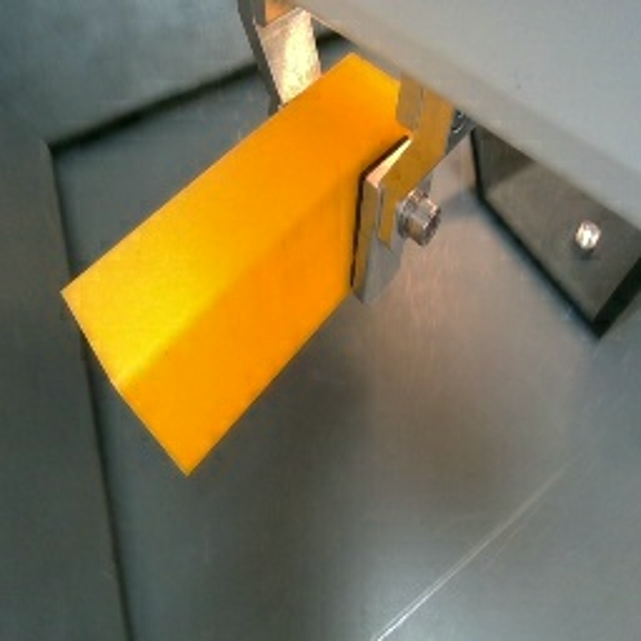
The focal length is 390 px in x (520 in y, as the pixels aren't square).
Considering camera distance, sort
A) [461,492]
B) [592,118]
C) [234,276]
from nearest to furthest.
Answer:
[592,118], [234,276], [461,492]

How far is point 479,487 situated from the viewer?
0.493ft

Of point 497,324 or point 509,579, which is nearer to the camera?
point 509,579

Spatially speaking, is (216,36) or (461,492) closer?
(461,492)

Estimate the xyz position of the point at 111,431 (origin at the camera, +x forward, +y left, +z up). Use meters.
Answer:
(0.162, 0.084, -0.034)

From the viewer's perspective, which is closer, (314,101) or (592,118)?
(592,118)

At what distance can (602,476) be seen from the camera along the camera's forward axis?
15.1cm

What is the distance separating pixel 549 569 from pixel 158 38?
289mm

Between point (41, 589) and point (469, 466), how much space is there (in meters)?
0.147

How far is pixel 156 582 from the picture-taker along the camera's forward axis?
0.137 meters

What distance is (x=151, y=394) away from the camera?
8.8cm

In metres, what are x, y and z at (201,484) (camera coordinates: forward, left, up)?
(0.152, 0.043, -0.047)

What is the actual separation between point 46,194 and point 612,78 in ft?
0.785

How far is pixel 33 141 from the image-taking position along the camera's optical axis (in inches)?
8.68

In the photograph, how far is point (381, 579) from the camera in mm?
137

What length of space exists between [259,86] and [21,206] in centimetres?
15.3

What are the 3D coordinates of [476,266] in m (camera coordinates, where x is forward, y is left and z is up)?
(0.197, -0.083, 0.021)

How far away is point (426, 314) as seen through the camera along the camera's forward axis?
0.607 ft

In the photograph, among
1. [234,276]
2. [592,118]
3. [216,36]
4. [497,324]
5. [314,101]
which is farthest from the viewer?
[216,36]

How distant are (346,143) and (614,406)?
0.145 metres

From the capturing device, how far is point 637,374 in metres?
0.170

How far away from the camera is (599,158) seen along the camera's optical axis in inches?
2.02
